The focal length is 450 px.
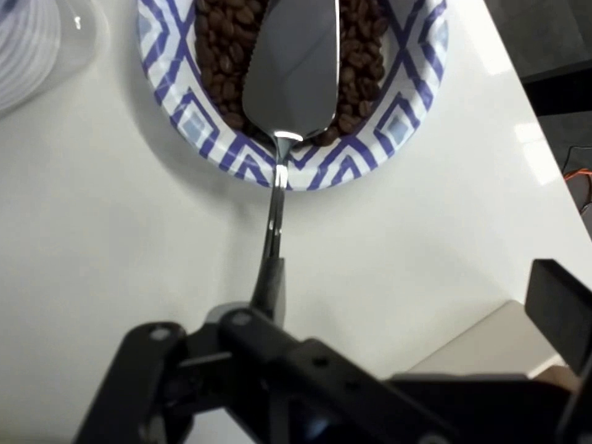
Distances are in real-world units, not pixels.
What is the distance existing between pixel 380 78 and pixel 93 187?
0.170 meters

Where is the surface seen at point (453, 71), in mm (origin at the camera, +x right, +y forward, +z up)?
(93, 262, 88)

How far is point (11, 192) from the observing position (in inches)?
10.10

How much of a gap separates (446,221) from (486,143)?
53 mm

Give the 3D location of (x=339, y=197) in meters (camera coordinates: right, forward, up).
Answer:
(0.026, 0.269, 0.015)

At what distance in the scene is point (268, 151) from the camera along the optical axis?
0.239 meters

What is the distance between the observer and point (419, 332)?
287mm

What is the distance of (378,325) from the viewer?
284mm

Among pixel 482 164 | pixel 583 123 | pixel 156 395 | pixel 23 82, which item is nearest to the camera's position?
pixel 156 395

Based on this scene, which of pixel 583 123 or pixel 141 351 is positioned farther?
pixel 583 123

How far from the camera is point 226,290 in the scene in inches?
10.73

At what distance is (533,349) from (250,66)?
210 millimetres

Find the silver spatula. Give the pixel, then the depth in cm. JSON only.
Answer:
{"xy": [295, 74], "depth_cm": 23.0}

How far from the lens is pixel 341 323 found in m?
0.281

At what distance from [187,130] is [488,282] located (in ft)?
0.672

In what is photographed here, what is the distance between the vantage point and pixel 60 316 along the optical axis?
0.269 metres

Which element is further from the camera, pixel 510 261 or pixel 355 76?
pixel 510 261

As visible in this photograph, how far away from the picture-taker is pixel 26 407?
27.6 centimetres
